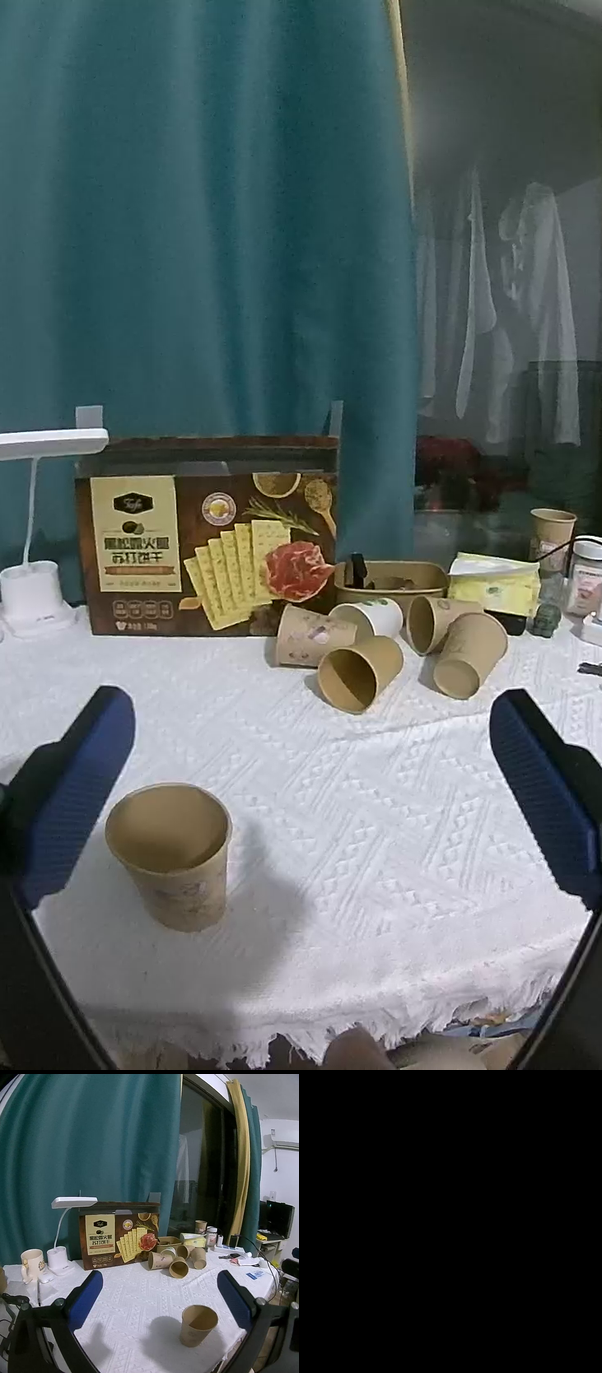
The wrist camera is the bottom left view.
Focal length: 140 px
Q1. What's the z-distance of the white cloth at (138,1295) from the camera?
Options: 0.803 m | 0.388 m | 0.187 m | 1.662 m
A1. 0.388 m

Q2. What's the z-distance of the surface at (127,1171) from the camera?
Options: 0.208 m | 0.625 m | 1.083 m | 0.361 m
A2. 0.625 m

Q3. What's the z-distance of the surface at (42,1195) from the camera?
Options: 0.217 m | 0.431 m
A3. 0.431 m

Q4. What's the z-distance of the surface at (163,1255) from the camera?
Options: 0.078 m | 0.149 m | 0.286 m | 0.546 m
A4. 0.546 m

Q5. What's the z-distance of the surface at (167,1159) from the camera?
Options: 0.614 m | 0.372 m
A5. 0.614 m

